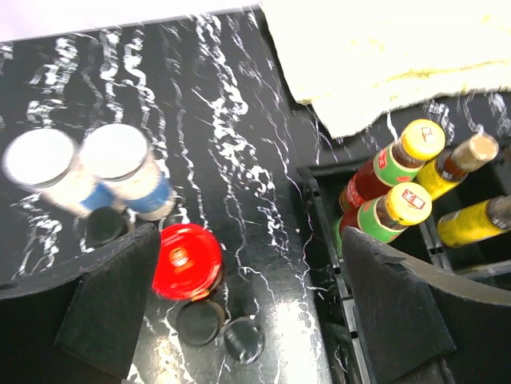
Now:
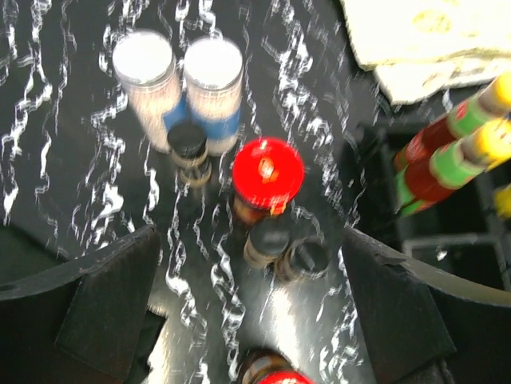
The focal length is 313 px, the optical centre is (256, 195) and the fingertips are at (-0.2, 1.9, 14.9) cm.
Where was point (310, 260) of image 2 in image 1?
[240, 347]
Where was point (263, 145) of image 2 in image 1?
[176, 233]
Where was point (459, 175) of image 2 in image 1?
[382, 235]
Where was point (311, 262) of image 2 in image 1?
[241, 348]
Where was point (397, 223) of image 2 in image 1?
[337, 282]
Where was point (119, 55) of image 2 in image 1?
[9, 161]
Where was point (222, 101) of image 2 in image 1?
[137, 183]
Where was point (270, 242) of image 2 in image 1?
[196, 333]
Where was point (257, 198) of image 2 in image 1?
[174, 293]
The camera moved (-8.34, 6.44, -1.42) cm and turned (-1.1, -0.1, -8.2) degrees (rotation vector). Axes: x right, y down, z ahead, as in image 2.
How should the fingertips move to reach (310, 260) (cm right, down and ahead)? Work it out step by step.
Match in image 1: (240, 347)
Lens distortion: small
Corrected for the turn = (240, 347) rotated by (1.1, 0.1, 8.2) degrees = (220, 336)
Parallax in x = 220 - 310 = -90 px
Pixels from centre = 220 - 256 = -36 px
Depth = (focal length * move right - pixels from centre * move ahead) / parallax = (313 * (-8.34) - (-36) * (-1.42)) / (-90) = (-2610.42 - 51.12) / (-90) = -2661.54 / (-90) = 29.6 cm
Right of the camera = (x - centre x) * depth / focal length = (310 - 256) * 29.6 / 313 = 5.1 cm
Down from the camera = (y - centre y) * depth / focal length = (260 - 195) * 29.6 / 313 = 6.1 cm
Offset = (right, down, depth) - fingertips = (5.1, 6.1, 29.6) - (-0.2, 1.9, 14.9) = (5.3, 4.2, 14.7) cm
Would the fingertips close on that exact spot? no
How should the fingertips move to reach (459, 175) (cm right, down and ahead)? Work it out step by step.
Match in image 1: (382, 235)
Lens distortion: small
Corrected for the turn = (382, 235) rotated by (1.1, 0.1, 8.2) degrees = (376, 246)
Parallax in x = 376 - 459 = -83 px
Pixels from centre = 376 - 256 = 120 px
Depth = (focal length * move right - pixels from centre * move ahead) / parallax = (313 * (-8.34) - 120 * (-1.42)) / (-83) = (-2610.42 - (-170.4)) / (-83) = -2440.02 / (-83) = 29.4 cm
Right of the camera ≈ 19.3 cm
Down from the camera ≈ -1.8 cm
Offset = (right, down, depth) - fingertips = (19.3, -1.8, 29.4) - (-0.2, 1.9, 14.9) = (19.5, -3.7, 14.5) cm
Would the fingertips close on that exact spot? no
